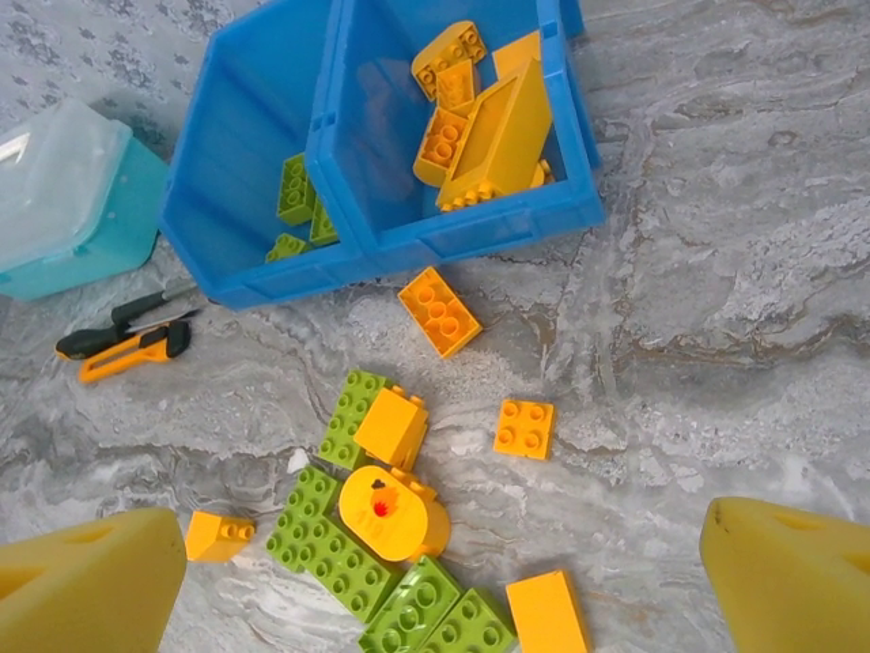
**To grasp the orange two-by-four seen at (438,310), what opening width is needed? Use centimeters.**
Approximately 3.2 cm

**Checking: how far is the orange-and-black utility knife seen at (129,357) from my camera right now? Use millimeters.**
Approximately 510 mm

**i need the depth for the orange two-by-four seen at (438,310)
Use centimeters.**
Approximately 35.7 cm

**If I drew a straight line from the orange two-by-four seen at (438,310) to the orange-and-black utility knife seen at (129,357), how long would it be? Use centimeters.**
Approximately 33.7 cm

